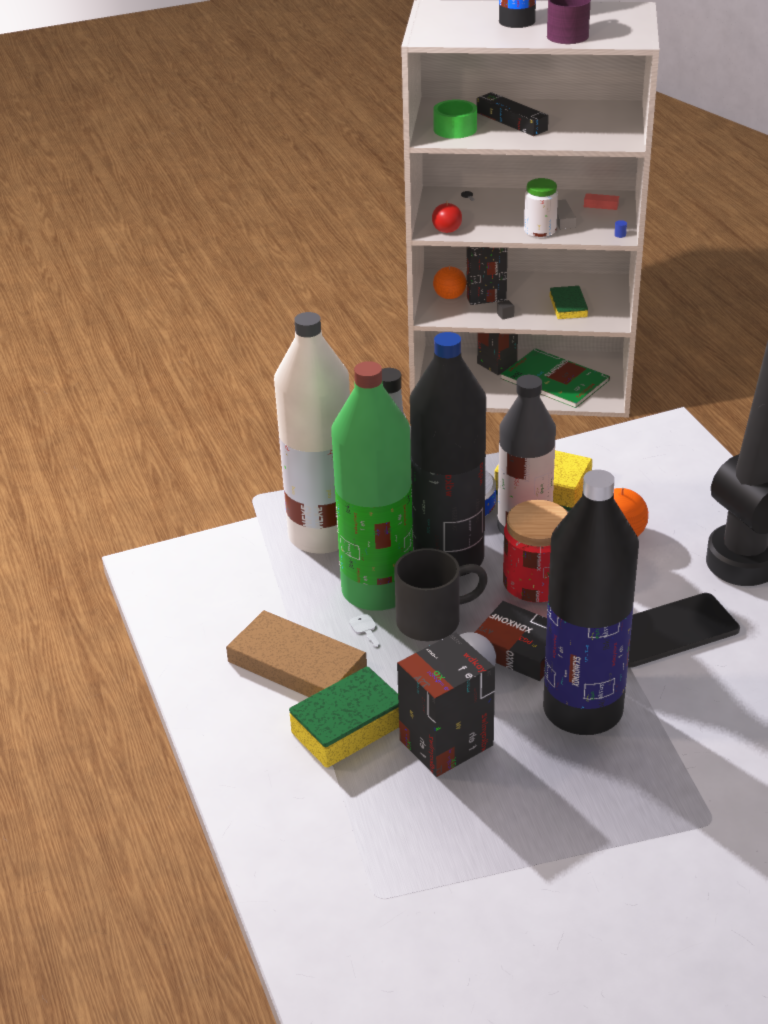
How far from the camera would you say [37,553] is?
3208mm

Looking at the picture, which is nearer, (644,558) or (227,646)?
(227,646)

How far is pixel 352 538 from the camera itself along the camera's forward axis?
5.709 feet

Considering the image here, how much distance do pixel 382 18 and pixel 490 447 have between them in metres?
2.80

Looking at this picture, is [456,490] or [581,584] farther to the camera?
[456,490]

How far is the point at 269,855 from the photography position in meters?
1.51

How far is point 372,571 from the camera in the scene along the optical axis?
5.775ft

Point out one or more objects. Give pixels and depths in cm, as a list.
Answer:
- box [293,654]: 170.5 cm
- mug [431,604]: 171.8 cm

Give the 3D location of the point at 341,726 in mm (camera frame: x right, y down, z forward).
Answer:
(-45, 226, 1597)

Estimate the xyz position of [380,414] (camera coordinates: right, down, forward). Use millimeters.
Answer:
(-4, -106, 1651)

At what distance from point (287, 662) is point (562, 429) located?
6.308ft

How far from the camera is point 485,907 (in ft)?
4.77

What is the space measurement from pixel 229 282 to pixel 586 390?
3.580 ft

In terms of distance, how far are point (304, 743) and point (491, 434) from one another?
1.96 meters

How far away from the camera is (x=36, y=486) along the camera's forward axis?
11.146 feet

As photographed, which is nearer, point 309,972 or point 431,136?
point 309,972

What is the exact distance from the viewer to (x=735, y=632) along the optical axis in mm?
1740

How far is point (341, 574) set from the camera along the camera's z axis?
5.914 feet
